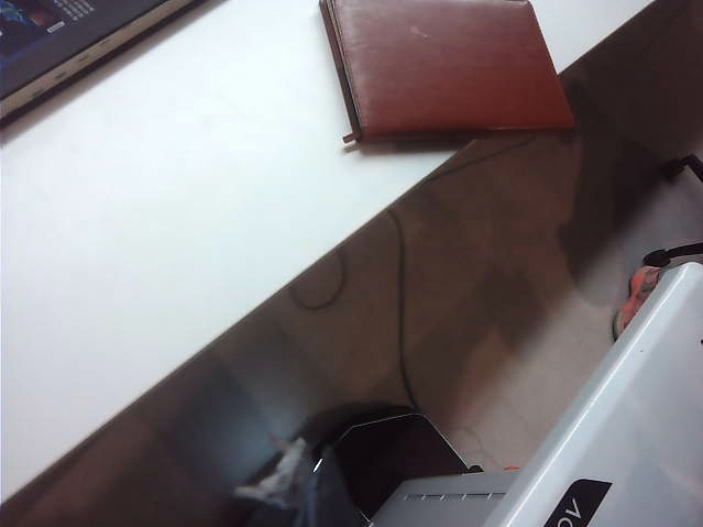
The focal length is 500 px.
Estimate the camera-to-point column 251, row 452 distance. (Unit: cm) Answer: Somewhere near 99.5 centimeters.
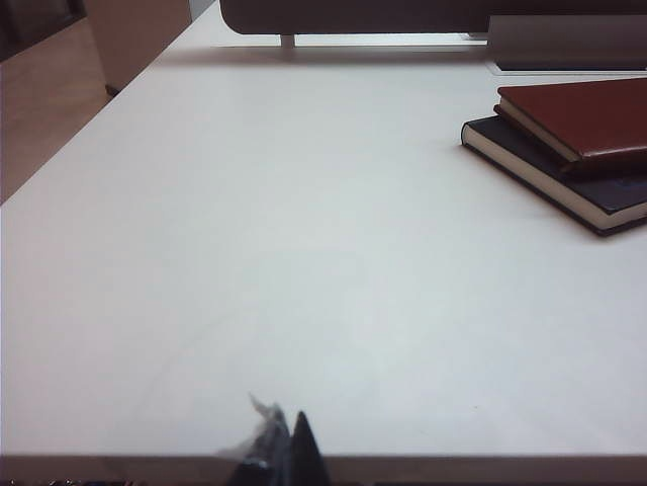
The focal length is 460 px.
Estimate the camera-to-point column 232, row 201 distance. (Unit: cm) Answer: Somewhere near 39.0 centimeters.
